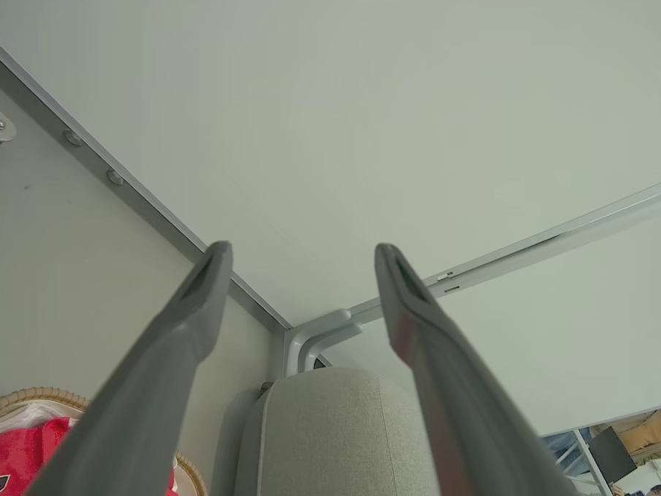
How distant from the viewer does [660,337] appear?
1.030m

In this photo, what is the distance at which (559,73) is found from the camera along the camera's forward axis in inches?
22.05

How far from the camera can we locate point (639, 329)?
3.287ft

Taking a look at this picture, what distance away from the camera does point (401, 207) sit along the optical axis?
708mm

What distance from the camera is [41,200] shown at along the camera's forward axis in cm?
52.0

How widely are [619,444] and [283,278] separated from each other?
2.757 meters

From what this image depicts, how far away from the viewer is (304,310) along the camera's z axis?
2.944ft

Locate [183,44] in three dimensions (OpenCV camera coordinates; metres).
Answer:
(-0.215, -0.301, 0.487)

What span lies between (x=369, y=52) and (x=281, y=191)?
278 millimetres

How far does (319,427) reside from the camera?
1.897ft

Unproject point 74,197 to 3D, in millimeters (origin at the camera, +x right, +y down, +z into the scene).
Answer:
(-457, -90, 580)

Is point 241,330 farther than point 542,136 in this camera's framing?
Yes

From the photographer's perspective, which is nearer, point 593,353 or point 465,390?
point 465,390

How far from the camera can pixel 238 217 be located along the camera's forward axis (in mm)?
697

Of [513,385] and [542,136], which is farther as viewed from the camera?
[513,385]

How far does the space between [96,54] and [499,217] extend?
2.538 ft

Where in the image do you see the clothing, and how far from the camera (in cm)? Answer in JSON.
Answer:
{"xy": [2, 467], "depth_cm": 27.6}

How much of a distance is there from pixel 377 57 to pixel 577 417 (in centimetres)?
143.1
